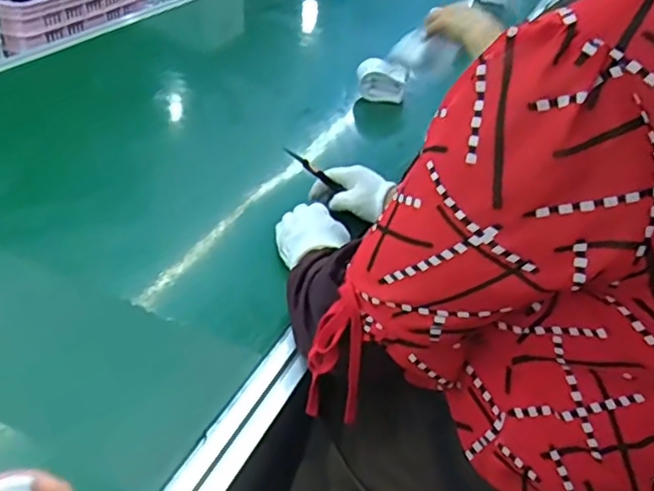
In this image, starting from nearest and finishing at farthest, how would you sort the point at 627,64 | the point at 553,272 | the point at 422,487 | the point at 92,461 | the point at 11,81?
the point at 627,64, the point at 553,272, the point at 422,487, the point at 92,461, the point at 11,81

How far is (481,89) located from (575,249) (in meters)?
0.108

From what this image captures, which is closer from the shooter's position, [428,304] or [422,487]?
[428,304]

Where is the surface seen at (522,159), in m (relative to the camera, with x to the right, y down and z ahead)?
(0.109, -0.048, 0.372)

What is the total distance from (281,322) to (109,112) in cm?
67.3

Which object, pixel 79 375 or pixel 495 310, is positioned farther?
pixel 79 375

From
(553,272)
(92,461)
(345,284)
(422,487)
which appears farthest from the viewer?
(92,461)

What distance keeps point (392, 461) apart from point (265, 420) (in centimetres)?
11.7

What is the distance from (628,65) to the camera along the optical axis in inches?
14.04

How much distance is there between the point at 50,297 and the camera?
721 millimetres

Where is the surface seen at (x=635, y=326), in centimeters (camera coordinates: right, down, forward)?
(19.3, 5.1, 42.0)

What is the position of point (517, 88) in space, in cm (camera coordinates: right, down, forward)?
(10.6, -8.8, 37.1)

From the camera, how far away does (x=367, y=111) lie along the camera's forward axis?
1.282m

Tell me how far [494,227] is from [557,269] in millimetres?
45

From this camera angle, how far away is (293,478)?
654mm

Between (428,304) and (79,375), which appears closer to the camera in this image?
(428,304)

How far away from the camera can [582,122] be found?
35.9 centimetres

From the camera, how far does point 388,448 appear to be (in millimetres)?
580

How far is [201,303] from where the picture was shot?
29.16 inches

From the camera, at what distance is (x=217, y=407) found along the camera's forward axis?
63.9cm

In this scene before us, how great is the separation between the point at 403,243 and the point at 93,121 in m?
0.873

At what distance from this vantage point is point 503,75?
0.376 meters

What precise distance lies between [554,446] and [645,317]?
4.77 inches
